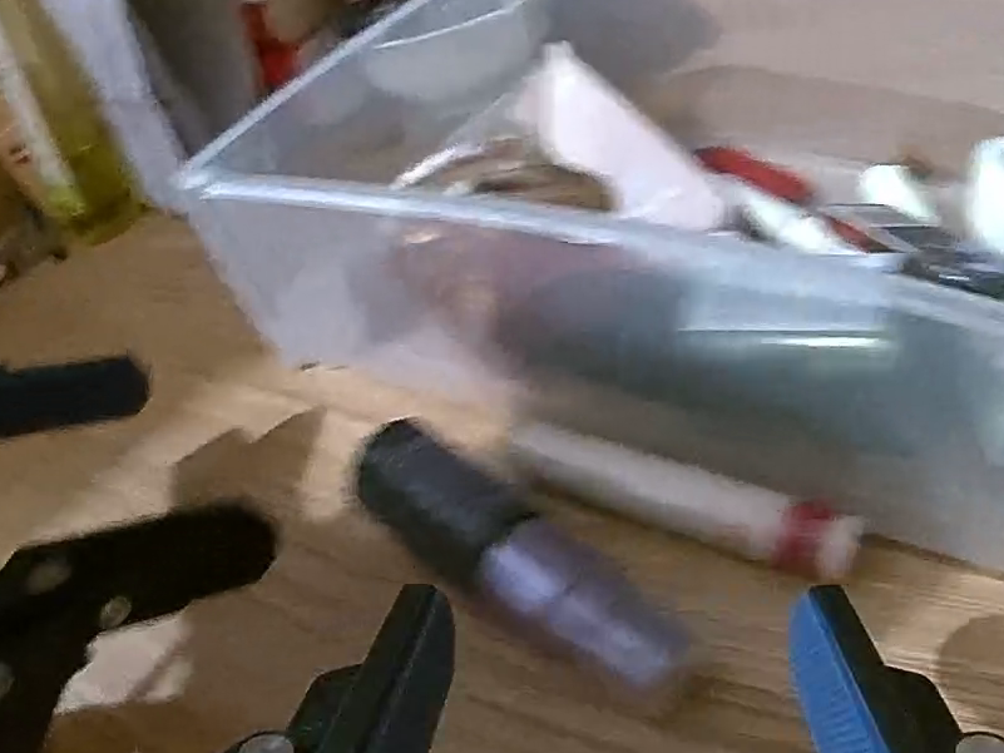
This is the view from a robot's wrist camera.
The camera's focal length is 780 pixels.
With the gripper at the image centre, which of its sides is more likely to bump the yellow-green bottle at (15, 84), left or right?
Left.
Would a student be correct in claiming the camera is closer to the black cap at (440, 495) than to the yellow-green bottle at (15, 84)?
Yes.
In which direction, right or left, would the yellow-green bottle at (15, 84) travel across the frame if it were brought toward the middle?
Right.
